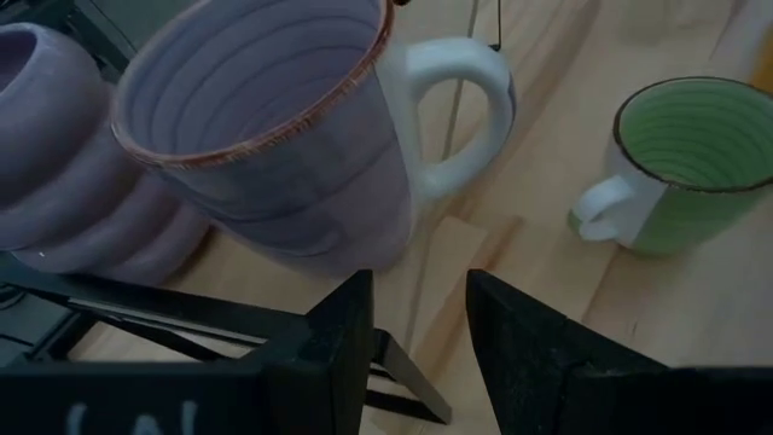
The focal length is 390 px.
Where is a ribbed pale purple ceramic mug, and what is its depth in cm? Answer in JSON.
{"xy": [272, 88], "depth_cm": 15.1}
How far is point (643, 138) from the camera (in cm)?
25.7
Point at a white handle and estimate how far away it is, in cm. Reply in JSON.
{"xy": [610, 192], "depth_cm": 23.1}
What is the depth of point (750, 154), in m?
0.23
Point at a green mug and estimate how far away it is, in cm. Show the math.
Position in the image: (691, 146)
Edge pixels: (645, 252), (725, 80)
Size in the image = √((725 − 645)² + (252 − 80)²) = 190 px
True size ≈ 11.5 cm
Distance from the camera = focal length × true size ÷ size in the image = 390 × 11.5 ÷ 190 = 23.6 cm
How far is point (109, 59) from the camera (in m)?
2.24
